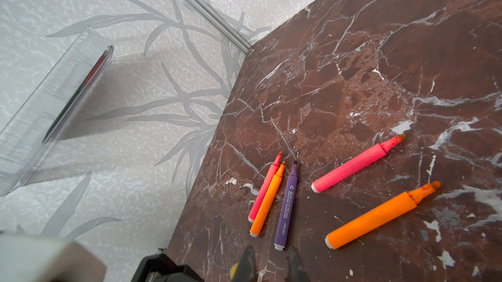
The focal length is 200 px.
1. When a scanner sweeps this picture from top to bottom, does it reach the purple pen at x=282, y=232 earlier than the pink pen at x=379, y=150?
no
2. If the purple pen at x=282, y=232 and the orange pen at x=403, y=203 swapped places, on which side of the orange pen at x=403, y=203 would the purple pen at x=282, y=232 then be in the image, left or right?
right
3. If this picture were projected onto a screen, which side would the orange pen at x=403, y=203 be on for the audience in front: left or right?
right
4. Suppose the purple pen at x=282, y=232 got nudged directly away from the pink pen at x=379, y=150. Would it move to the right or left in the image?
left
5. Would a depth camera at this viewpoint give the orange pen at x=403, y=203 a greater depth reading than the purple pen at x=282, y=232?
no
6. First claim: the purple pen at x=282, y=232 is closer to the camera than the orange pen at x=403, y=203. Second claim: the orange pen at x=403, y=203 is closer to the camera than the purple pen at x=282, y=232. Which should be accepted, the second claim or the first claim?
the second claim
